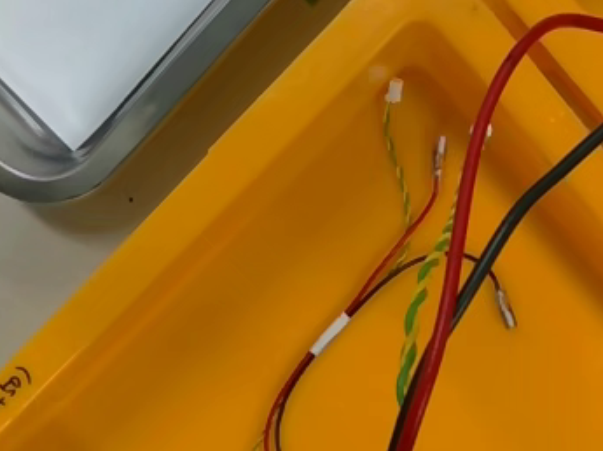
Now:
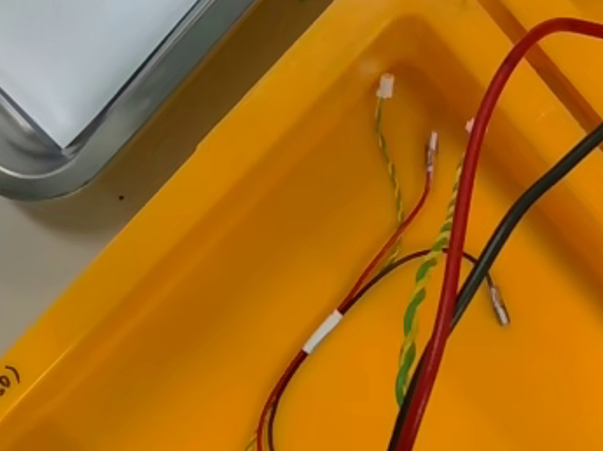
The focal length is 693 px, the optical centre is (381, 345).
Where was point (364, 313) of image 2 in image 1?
[372, 315]
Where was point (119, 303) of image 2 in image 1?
[130, 304]
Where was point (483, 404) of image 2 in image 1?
[489, 407]
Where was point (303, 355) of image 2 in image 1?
[310, 357]
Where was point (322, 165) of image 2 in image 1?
[330, 168]
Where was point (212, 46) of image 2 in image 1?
[223, 50]
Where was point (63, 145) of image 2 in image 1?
[74, 148]
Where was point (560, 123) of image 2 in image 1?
[568, 127]
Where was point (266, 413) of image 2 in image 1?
[273, 415]
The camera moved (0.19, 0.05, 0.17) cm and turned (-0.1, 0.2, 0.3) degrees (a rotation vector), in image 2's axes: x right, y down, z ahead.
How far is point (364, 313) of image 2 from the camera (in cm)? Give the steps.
In image 1: (372, 315)
Lens distortion: small
Corrected for the turn = (372, 315) rotated by (0.1, -0.2, -0.3) degrees = (369, 314)
Parallax in x = 369 - 364 = 5 px, too small to triangulate
Depth by eye ≈ 29.9 cm
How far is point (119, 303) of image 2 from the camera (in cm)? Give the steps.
In image 1: (130, 304)
Lens distortion: small
Corrected for the turn = (130, 304) rotated by (0.1, -0.2, -0.3) degrees = (127, 304)
Parallax in x = 127 - 119 = 8 px, too small to triangulate
Depth by eye ≈ 23.3 cm
